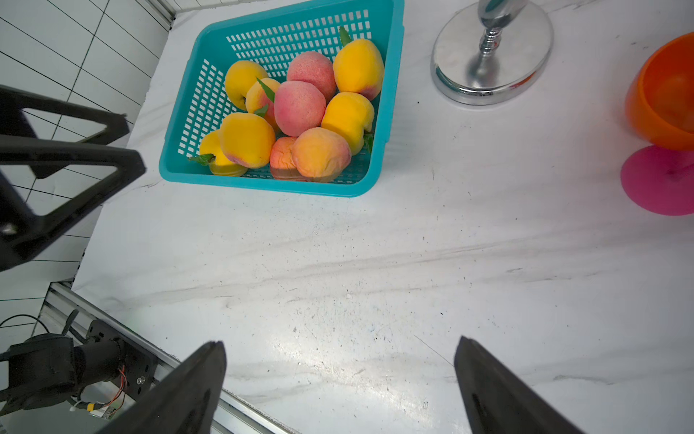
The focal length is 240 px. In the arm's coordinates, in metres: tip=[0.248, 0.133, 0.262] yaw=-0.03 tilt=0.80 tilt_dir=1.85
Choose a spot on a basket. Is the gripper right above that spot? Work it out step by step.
Basket: pixel (394, 75)
Spot straight below the gripper: (395, 314)
Gap right in the picture ≈ 0.024 m
Gap up in the picture ≈ 0.249 m
Picture right, in the arm's axes = (cos(yaw), sin(yaw)) = (cos(-0.03), sin(-0.03)) = (1.000, -0.030)
Picture up, in the arm's axes = (-sin(yaw), cos(yaw)) = (0.030, 1.000)
Move = gap right × picture right + gap up × picture up = 0.024 × (1.000, -0.030) + 0.249 × (0.030, 1.000) = (0.031, 0.248) m
Target = tip + move = (0.248, 0.133) + (0.031, 0.248) = (0.279, 0.381) m
Distance to move = √(0.031² + 0.248²) = 0.250 m
Lined up (within 0.02 m)? 0.250 ≥ 0.02, so no
